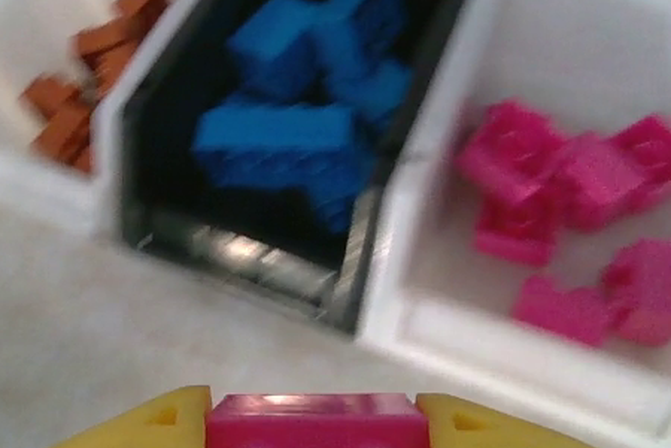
(1) 4 centimetres wide hole, the blue brick located at <272, 50> pass or not
(yes/no)
Solution: No
(2) How far does the camera sit from the magenta pink lego located at <662, 151>? Round it. Spell it out.
Solution: Twenty-five centimetres
(3) What is the distance between the camera and the pink brick located at <579, 315>? Round it. Spell it out.
Solution: Twenty-one centimetres
